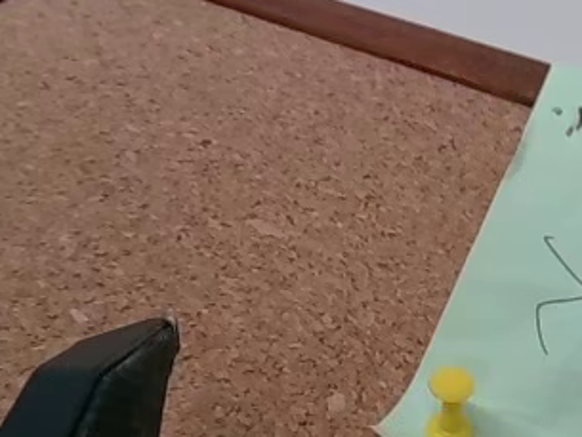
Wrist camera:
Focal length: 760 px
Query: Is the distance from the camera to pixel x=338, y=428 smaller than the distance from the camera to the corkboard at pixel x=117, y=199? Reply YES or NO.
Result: YES
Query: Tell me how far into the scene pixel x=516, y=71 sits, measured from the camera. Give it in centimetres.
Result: Approximately 19.1 cm
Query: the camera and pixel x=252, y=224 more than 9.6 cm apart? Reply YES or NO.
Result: YES
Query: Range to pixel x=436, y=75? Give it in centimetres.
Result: Approximately 19.4 cm
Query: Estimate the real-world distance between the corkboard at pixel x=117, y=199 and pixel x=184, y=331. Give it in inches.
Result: Approximately 1.7 in
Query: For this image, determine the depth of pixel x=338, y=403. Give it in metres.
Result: Approximately 0.121 m
